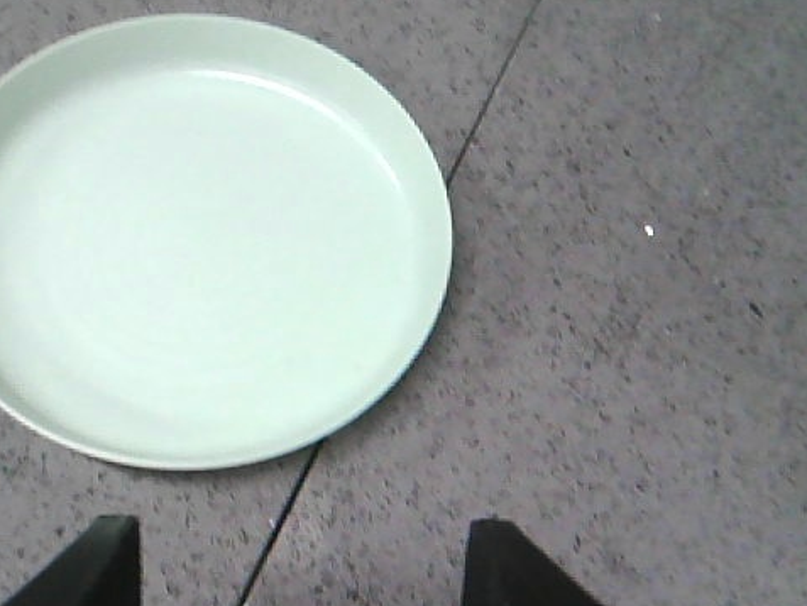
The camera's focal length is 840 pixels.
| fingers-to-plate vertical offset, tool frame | Up by 0.9 centimetres. |
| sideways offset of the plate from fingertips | Left by 4.2 centimetres. |
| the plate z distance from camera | 30.9 centimetres. |
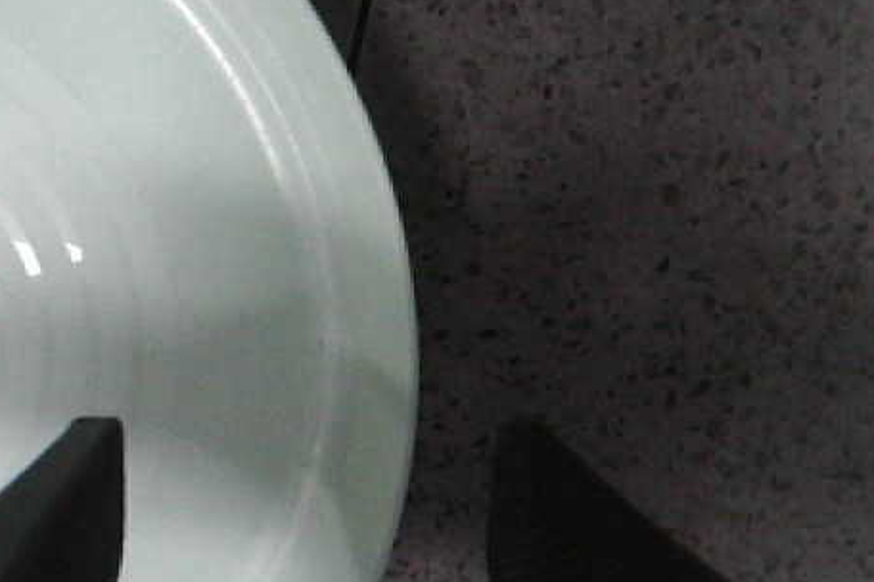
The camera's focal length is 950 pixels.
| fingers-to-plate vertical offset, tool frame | Up by 3.1 centimetres. |
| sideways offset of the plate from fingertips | Left by 4.1 centimetres. |
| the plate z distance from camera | 14.5 centimetres. |
